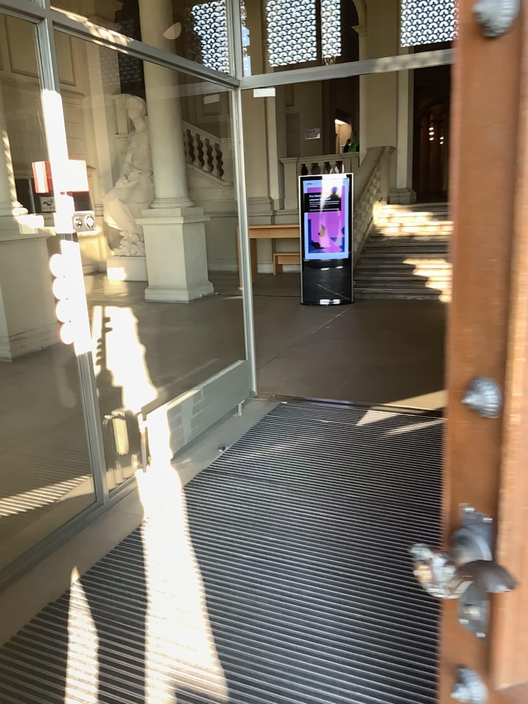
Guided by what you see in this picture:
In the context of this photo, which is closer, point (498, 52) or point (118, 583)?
point (498, 52)

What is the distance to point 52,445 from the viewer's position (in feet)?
12.6

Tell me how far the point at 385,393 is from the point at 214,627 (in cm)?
273

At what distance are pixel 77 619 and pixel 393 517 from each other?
148 cm

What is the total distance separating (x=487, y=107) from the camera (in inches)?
30.1

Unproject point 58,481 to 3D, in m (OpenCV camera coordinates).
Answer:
(-1.18, 0.79, 3.37)

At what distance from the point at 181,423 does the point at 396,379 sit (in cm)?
202

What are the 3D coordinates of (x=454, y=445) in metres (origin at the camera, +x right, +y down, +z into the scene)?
(0.30, 0.16, 0.91)

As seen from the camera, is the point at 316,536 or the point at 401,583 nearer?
the point at 401,583

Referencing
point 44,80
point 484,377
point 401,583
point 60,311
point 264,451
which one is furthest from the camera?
point 264,451

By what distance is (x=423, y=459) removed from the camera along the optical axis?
345 cm

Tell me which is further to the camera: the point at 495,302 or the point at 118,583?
the point at 118,583

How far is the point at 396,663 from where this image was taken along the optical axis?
6.39 ft

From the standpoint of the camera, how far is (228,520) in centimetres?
288

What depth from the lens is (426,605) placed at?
2.20 m

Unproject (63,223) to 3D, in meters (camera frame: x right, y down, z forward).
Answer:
(-0.92, -0.56, 2.70)

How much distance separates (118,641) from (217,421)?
6.77ft

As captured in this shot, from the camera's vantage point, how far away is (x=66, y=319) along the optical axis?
2785 millimetres

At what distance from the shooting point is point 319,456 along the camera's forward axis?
3.54 m

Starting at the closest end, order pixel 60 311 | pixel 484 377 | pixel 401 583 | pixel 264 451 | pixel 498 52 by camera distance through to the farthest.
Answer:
1. pixel 498 52
2. pixel 484 377
3. pixel 401 583
4. pixel 60 311
5. pixel 264 451

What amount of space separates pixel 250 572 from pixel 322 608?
0.36 m

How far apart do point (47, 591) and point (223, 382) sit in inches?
75.0

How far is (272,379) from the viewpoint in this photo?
4965 millimetres
